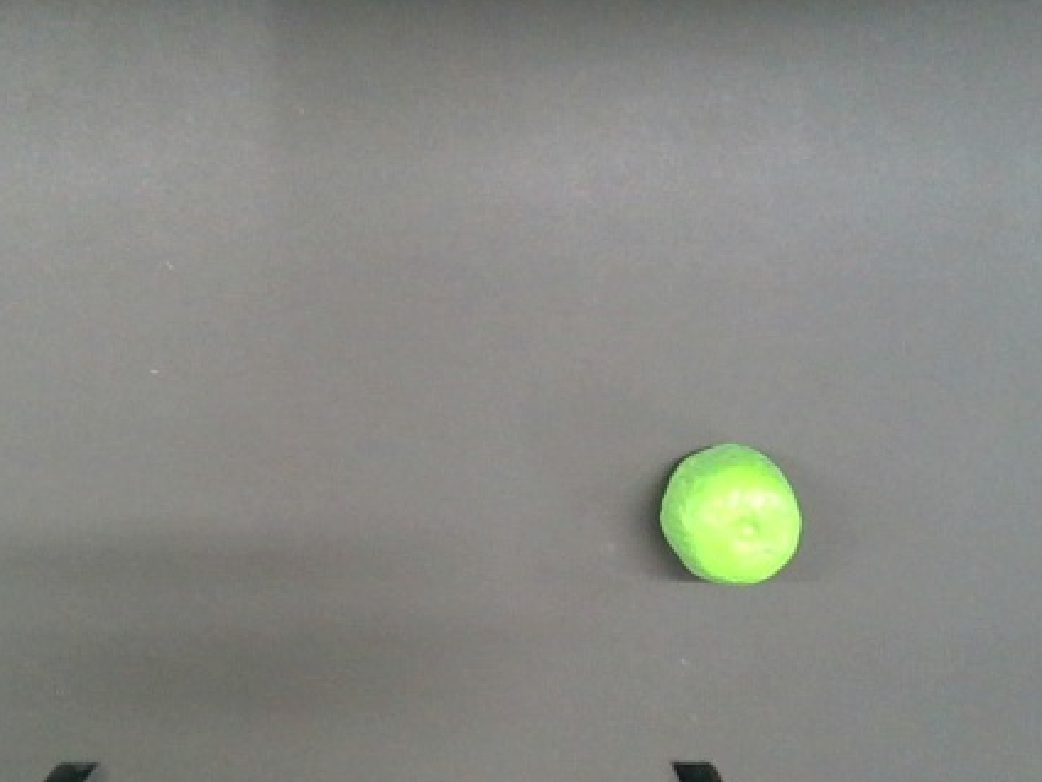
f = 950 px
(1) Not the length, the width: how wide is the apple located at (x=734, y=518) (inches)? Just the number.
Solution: 2.8
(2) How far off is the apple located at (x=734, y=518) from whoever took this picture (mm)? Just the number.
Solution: 498
